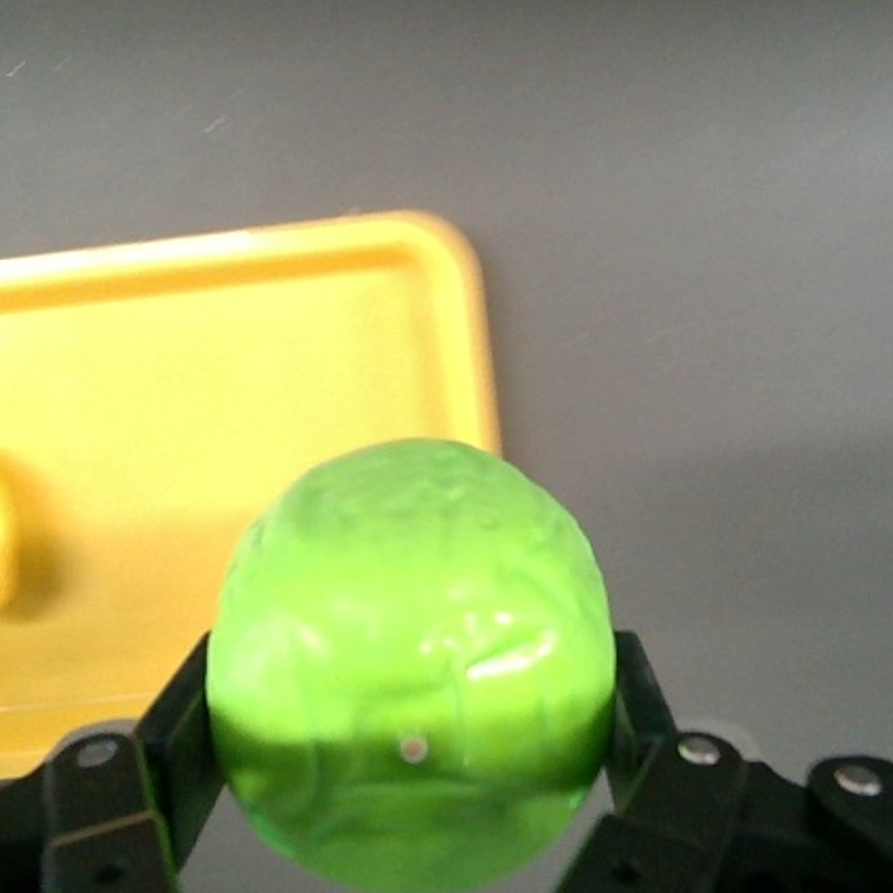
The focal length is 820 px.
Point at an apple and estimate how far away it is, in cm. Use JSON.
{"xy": [410, 672], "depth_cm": 11.6}
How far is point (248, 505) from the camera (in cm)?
43.6
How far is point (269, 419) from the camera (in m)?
0.43
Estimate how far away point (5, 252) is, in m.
0.42
